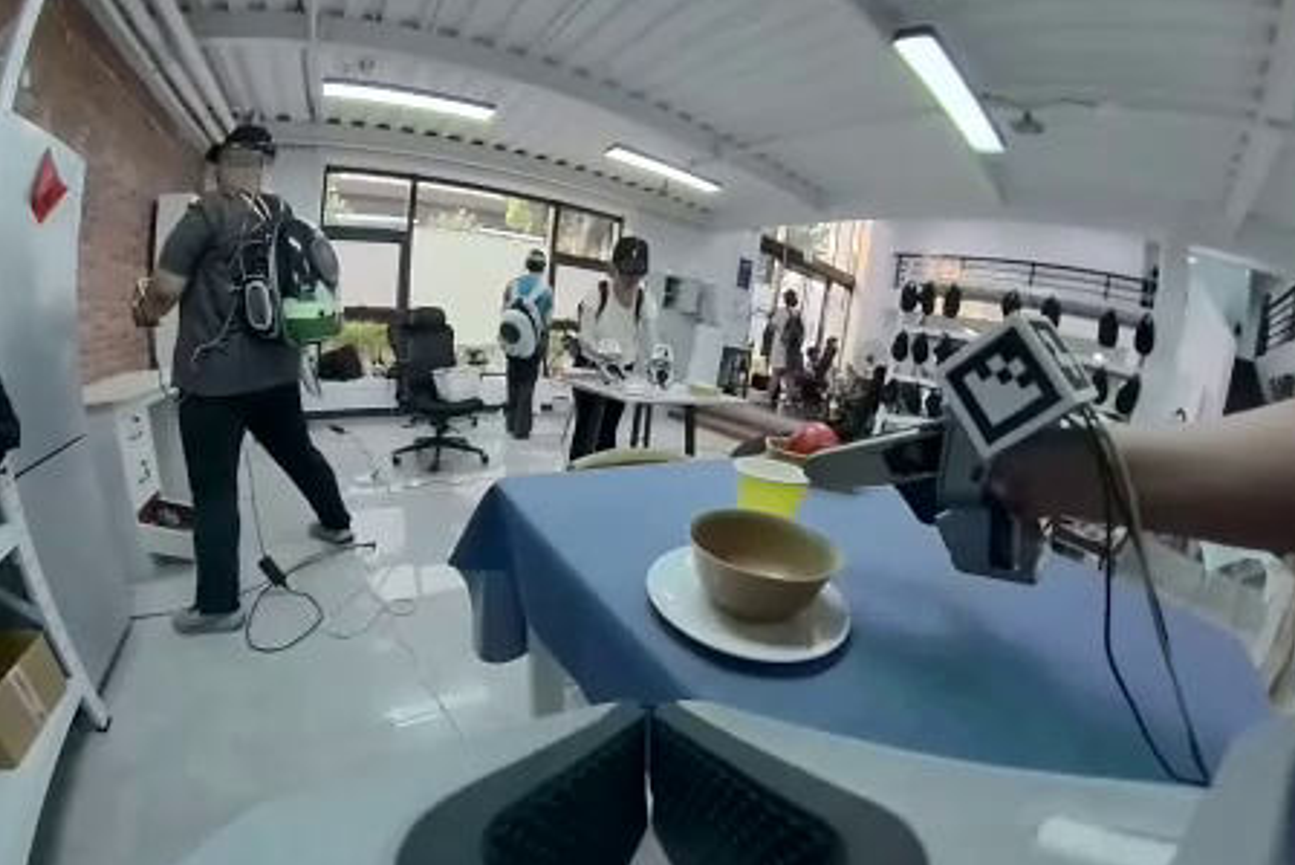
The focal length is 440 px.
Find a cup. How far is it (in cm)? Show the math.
Position in the image: (770, 487)
Opposite edges: (737, 479), (805, 494)
Span in pixels = √((805 − 737)² + (494 − 479)²) = 70 px
True span ≈ 6.8 cm
Distance = focal length × true span ÷ span in pixels = 440 × 6.8 ÷ 70 = 42.7 cm
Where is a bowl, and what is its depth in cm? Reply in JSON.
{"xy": [790, 565], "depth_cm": 33.9}
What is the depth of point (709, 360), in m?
5.810
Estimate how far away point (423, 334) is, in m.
2.975
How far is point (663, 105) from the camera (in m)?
2.849
